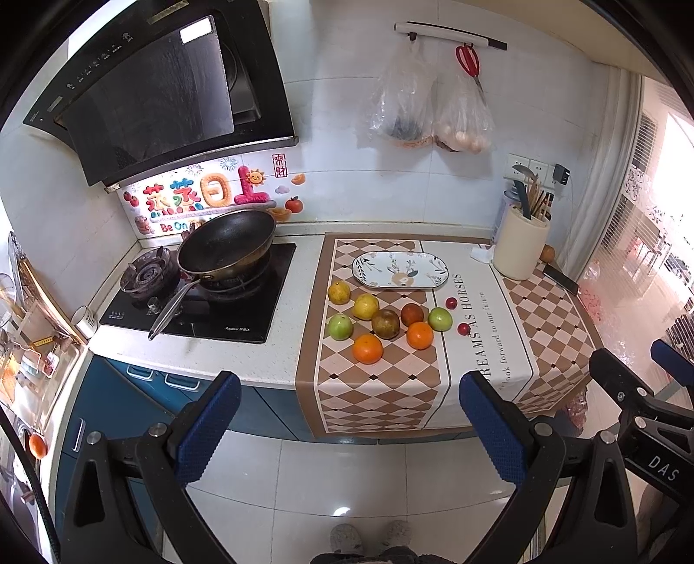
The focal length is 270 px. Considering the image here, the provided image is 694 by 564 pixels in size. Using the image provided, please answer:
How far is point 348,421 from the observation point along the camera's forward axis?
25.64 inches

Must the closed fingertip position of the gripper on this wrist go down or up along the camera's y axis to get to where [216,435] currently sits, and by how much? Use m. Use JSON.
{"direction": "down", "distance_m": 0.020}

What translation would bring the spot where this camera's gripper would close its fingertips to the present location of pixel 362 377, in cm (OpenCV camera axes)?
(3.0, 14.0, 41.0)

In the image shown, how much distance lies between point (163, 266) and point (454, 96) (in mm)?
1076

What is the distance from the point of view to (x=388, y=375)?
541 mm

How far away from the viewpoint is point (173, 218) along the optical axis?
88.0cm

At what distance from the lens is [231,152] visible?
0.626m

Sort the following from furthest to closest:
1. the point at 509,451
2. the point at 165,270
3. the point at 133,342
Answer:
the point at 165,270, the point at 133,342, the point at 509,451

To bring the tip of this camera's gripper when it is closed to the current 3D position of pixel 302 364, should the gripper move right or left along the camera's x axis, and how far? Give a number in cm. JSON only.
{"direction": "left", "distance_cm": 10.3}

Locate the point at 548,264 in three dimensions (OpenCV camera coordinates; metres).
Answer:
(0.734, -0.109, 0.775)

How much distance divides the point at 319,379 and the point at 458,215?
712 mm

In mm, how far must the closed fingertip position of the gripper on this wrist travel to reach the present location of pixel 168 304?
526

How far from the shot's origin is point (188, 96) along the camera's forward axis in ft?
1.251

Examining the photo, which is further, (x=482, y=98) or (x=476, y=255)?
(x=476, y=255)

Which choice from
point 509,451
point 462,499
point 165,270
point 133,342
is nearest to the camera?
point 509,451

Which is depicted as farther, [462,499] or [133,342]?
[462,499]

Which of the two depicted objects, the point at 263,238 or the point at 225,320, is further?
the point at 263,238

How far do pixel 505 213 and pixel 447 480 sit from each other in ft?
3.764

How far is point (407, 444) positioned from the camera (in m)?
1.099

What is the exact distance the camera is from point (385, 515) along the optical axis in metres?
0.858

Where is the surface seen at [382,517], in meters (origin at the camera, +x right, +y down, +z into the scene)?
(0.148, 0.973, 0.850)

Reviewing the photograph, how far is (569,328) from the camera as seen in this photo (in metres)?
0.584

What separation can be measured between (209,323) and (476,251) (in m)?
0.860

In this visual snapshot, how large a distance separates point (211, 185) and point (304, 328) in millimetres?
617

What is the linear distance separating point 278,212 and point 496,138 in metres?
0.773

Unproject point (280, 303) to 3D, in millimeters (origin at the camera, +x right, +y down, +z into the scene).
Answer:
(-183, 25, 696)

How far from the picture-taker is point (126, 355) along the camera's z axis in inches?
22.35
